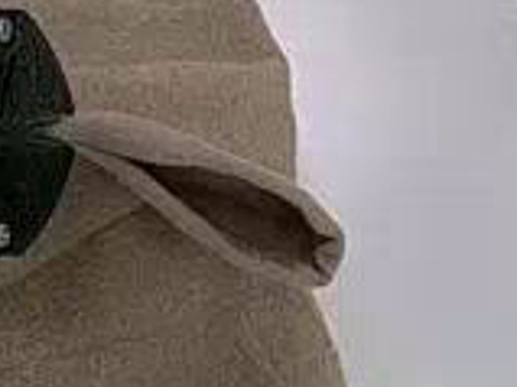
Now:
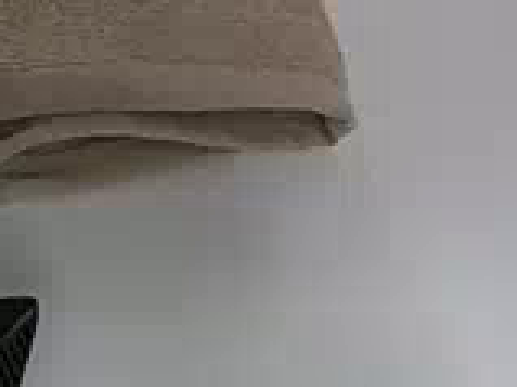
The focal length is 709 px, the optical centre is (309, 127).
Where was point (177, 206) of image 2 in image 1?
out of view
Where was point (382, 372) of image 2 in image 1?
out of view
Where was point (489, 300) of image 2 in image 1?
out of view
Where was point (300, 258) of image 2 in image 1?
out of view
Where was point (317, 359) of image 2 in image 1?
out of view
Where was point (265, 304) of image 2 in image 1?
out of view
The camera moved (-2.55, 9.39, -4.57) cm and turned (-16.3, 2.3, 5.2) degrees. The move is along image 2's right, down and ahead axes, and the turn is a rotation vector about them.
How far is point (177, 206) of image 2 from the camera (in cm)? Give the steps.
In image 1: out of view, so can't triangulate
Estimated depth: about 27.5 cm
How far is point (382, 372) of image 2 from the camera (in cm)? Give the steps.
In image 1: out of view, so can't triangulate
Estimated depth: about 28.2 cm
